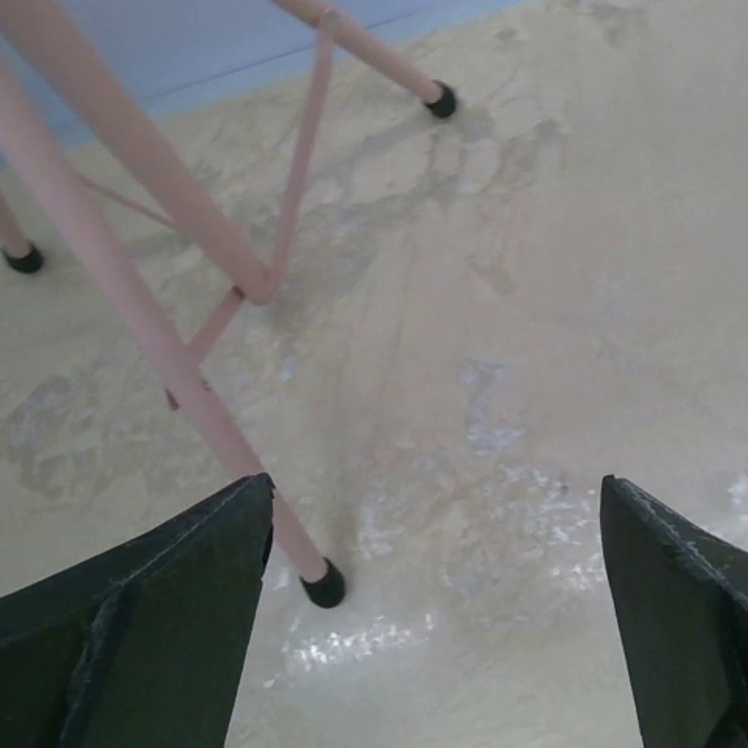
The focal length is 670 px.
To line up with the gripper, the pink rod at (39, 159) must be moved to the right in this image.
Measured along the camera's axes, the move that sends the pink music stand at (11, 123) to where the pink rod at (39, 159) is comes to 2 mm right, 7 mm down and 8 mm forward.
